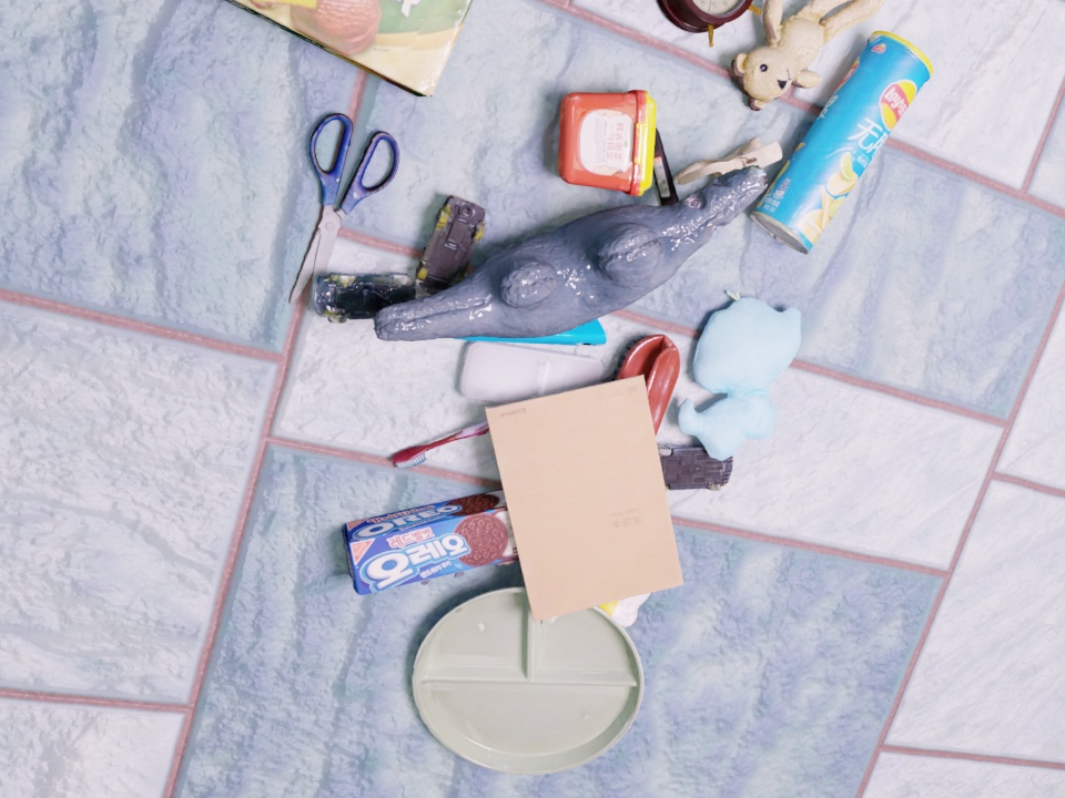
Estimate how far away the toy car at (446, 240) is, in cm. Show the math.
Edges: (458, 196), (420, 297)
Physical size across the view ≈ 9.5 cm
Size in pixels = √((458 − 420)² + (297 − 196)²) = 108 px
Focal length ≈ 1020 px
Distance = focal length × physical size / size in pixels = 1020 × 9.5 / 108 = 89.7 cm
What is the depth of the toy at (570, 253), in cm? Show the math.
Edges: (376, 333), (764, 189)
Physical size across the view ≈ 36.3 cm
Size in pixels = √((764 − 376)² + (333 − 189)²) = 414 px
Distance = focal length × physical size / size in pixels = 1020 × 36.3 / 414 = 89.4 cm
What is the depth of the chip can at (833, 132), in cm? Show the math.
Edges: (909, 42), (778, 238)
Physical size across the view ≈ 22.8 cm
Size in pixels = √((909 − 778)² + (238 − 42)²) = 236 px
Distance = focal length × physical size / size in pixels = 1020 × 22.8 / 236 = 98.5 cm
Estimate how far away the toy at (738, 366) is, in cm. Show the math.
Edges: (759, 299), (710, 457)
Physical size across the view ≈ 16.7 cm
Size in pixels = √((759 − 710)² + (457 − 299)²) = 165 px
Distance = focal length × physical size / size in pixels = 1020 × 16.7 / 165 = 103.2 cm
